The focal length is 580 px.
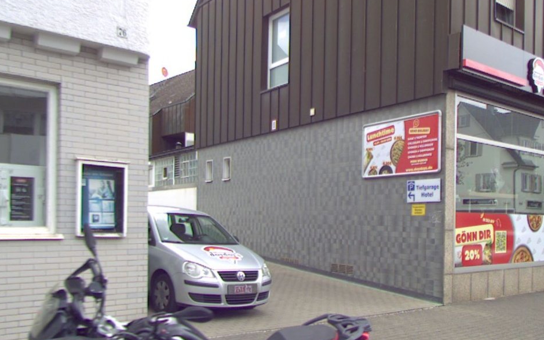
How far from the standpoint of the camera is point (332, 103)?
1280 centimetres

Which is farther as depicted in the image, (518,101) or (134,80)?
(518,101)

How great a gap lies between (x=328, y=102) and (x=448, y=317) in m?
5.88

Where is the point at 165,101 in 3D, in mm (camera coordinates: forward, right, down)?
(39949, -7220, -4482)

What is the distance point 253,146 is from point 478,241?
698 centimetres

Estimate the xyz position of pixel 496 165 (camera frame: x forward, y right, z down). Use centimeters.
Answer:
(1419, 557, -9)

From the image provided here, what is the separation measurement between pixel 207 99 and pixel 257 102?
9.95 feet

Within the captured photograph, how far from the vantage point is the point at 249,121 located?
15908 millimetres

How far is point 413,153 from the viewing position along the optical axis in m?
10.8

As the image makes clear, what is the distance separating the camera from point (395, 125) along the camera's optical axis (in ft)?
37.0

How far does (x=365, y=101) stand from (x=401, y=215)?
243 centimetres

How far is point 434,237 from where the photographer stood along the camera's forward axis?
33.8 feet

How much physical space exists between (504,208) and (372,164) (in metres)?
4.21

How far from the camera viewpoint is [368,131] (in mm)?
11880

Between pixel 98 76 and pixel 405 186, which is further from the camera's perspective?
pixel 405 186

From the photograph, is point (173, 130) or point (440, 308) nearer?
point (440, 308)

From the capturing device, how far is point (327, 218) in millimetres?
12964

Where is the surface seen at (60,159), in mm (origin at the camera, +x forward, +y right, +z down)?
(5902, -2134, -95)

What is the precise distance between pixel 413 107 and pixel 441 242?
2.55 m

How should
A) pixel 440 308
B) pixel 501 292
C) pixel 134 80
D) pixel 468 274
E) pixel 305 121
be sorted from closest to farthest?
pixel 134 80 → pixel 440 308 → pixel 468 274 → pixel 501 292 → pixel 305 121

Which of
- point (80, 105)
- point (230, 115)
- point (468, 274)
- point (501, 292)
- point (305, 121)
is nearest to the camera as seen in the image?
point (80, 105)

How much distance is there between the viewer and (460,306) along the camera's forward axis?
31.3ft

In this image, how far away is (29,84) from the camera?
5.83 m
